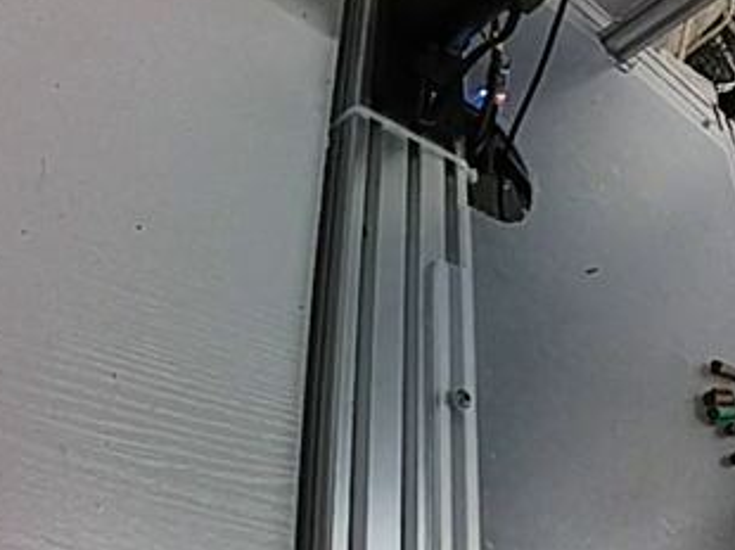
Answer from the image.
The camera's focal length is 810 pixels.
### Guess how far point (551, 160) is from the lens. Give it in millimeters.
That's 613 millimeters.

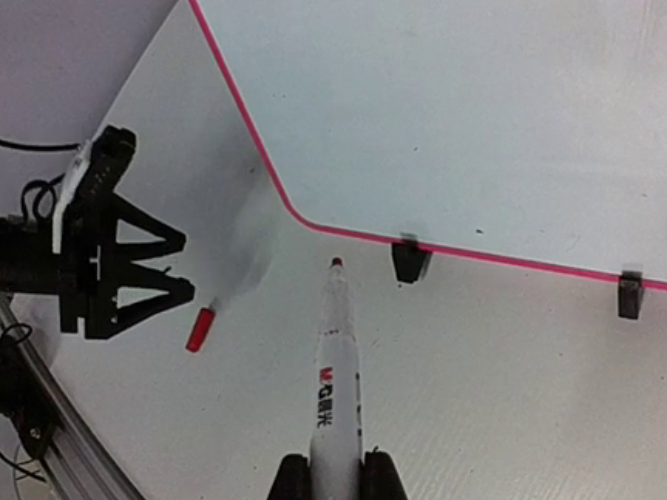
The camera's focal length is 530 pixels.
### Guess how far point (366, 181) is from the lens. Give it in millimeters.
That's 350 millimeters.

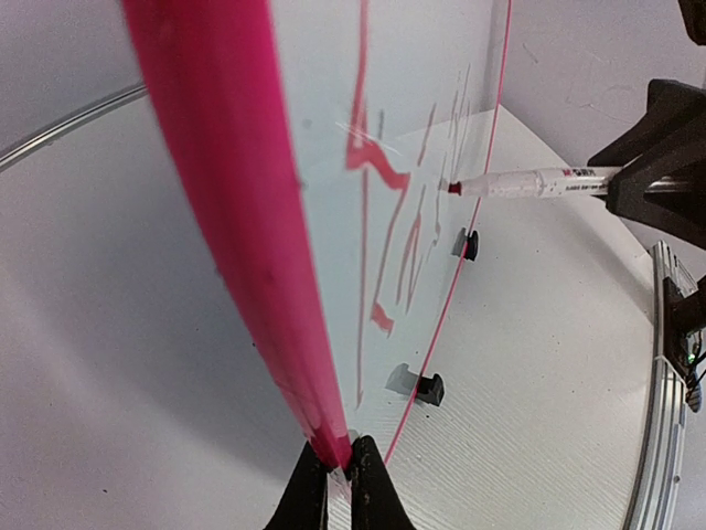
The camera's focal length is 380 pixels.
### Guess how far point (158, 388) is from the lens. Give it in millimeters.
That's 217 millimeters.

